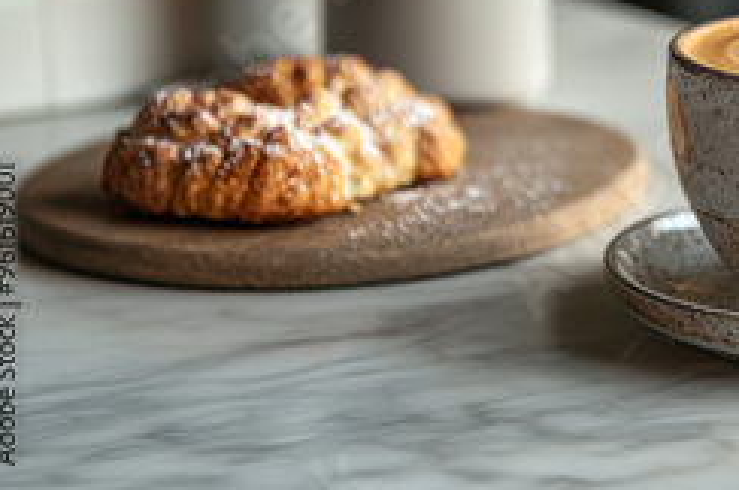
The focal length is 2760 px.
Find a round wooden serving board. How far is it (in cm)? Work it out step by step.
Location: (374, 243)
Edges: (34, 249), (646, 182)
Apparent size = sqrt((646 - 34)^2 + (249 - 182)^2) = 616 px
True size ≈ 20.7 cm
Depth = focal length * true size / apparent size = 2760 * 20.7 / 616 = 92.7 cm
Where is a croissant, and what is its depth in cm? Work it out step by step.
Location: (283, 143)
Edges: (104, 164), (455, 125)
Apparent size = sqrt((455 - 104)^2 + (164 - 125)^2) = 353 px
True size ≈ 11.8 cm
Depth = focal length * true size / apparent size = 2760 * 11.8 / 353 = 92.3 cm
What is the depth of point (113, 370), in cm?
83.5
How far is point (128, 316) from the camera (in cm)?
87.7
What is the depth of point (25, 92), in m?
1.117
